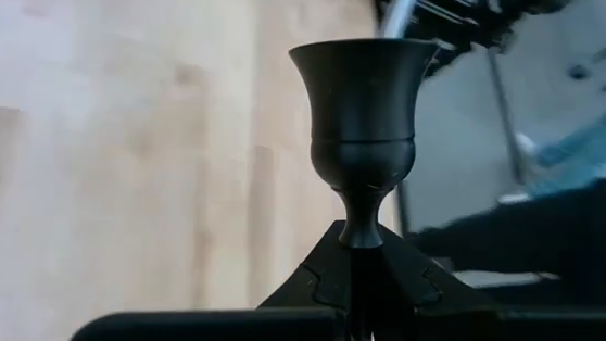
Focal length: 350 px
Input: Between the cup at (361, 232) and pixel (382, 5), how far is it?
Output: about 21.1 inches
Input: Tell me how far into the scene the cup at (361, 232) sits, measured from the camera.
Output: about 3.7 inches
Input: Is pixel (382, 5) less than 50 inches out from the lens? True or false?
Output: true
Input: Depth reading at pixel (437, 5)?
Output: about 22.9 inches
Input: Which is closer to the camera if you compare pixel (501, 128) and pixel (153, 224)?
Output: pixel (153, 224)
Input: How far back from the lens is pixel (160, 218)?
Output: about 12.0 inches
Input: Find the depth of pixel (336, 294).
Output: about 2.4 inches
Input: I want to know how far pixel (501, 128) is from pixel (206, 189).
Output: about 83.9 inches
